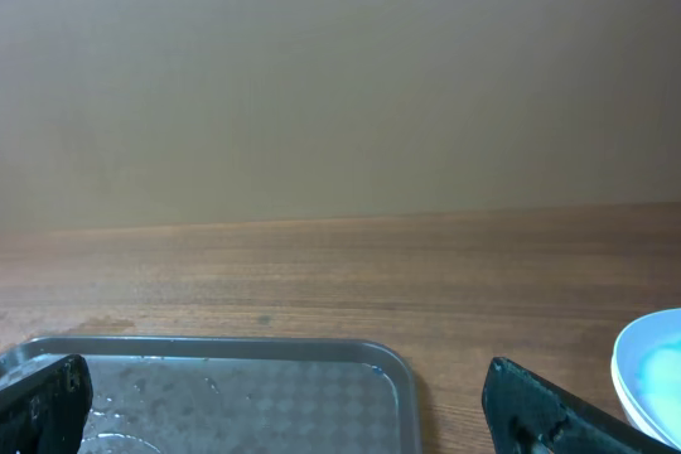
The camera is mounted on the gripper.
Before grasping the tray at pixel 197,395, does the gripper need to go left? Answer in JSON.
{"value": true}
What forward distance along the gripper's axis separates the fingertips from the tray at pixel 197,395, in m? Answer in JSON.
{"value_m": 0.179}
